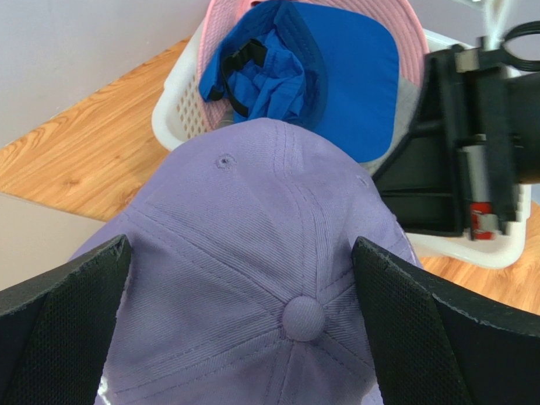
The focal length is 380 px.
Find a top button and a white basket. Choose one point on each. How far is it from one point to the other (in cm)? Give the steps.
Top button: pixel (303, 317), depth ≈ 13.1 cm
White basket: pixel (179, 117), depth ≈ 36.9 cm
Difference across the image ≈ 14.6 cm
Depth difference = 36.9 - 13.1 = 23.8 cm
Total distance = √(difference across the image² + depth difference²) = √(14.6² + 23.8²) = 27.9 cm
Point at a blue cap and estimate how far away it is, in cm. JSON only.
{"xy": [341, 77], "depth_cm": 42.3}
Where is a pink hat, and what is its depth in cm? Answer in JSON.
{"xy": [380, 2], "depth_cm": 39.7}
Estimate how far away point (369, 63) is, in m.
0.42
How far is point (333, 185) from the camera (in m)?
0.15
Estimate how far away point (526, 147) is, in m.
0.18
